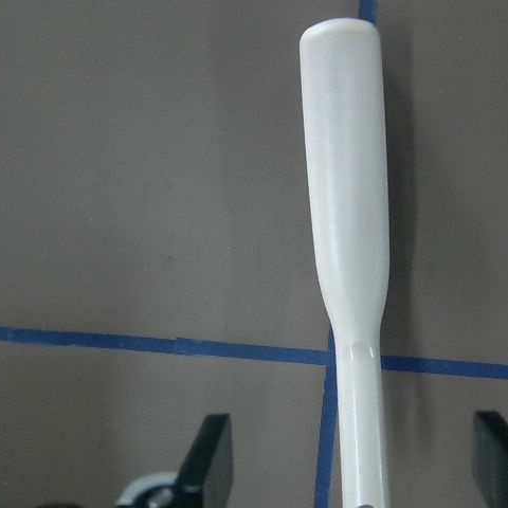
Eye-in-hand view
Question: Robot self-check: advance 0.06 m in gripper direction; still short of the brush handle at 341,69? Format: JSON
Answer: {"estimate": true}

